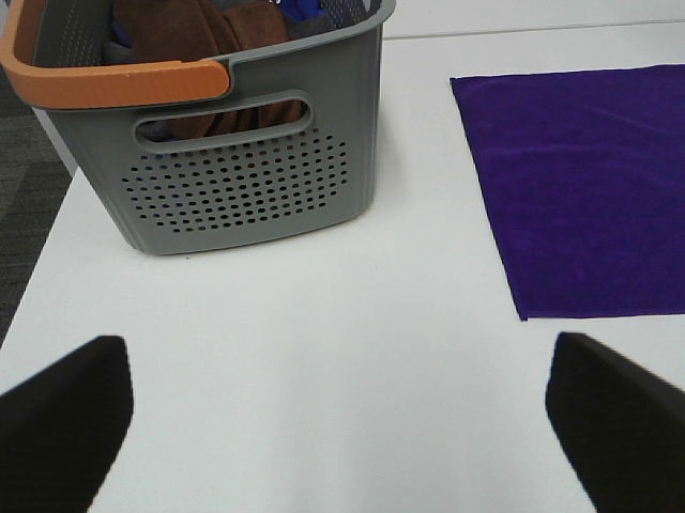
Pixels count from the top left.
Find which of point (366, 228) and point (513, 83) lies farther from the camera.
point (513, 83)

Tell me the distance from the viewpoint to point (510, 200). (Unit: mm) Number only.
490

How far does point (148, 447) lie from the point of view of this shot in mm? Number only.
364

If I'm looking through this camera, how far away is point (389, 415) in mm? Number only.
367

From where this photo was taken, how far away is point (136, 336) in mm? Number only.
423

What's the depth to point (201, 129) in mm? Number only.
370

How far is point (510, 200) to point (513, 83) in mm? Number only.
189

